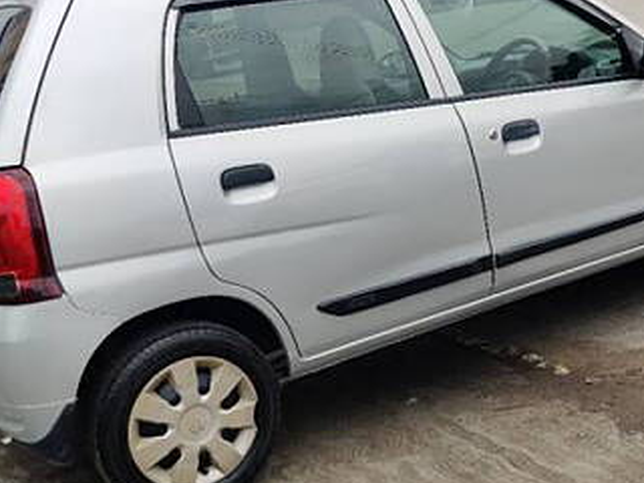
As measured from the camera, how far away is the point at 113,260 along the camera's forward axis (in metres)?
3.25

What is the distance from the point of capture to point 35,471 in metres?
4.17

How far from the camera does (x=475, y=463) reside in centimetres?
359

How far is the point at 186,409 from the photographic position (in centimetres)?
343

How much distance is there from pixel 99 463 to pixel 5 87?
4.03 feet

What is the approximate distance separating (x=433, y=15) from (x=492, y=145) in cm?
55

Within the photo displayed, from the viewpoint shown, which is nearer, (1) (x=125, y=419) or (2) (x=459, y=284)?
(1) (x=125, y=419)

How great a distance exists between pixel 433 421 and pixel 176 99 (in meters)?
1.56

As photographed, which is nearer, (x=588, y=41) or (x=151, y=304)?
(x=151, y=304)

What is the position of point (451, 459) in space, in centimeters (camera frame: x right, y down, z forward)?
(46, 77, 364)

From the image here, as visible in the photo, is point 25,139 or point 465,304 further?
point 465,304

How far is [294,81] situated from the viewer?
143 inches

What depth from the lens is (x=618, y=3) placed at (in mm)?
19803

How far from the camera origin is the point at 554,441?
12.0ft

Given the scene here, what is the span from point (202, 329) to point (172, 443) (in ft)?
1.28

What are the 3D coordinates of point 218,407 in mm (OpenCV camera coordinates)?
(-345, 554, 3488)

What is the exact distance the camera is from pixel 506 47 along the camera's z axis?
419cm

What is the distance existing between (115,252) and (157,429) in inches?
23.9

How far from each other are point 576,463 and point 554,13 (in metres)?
1.90

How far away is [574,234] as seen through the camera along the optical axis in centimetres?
416

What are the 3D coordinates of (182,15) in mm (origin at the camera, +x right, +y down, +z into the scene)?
(-464, -752, 3519)
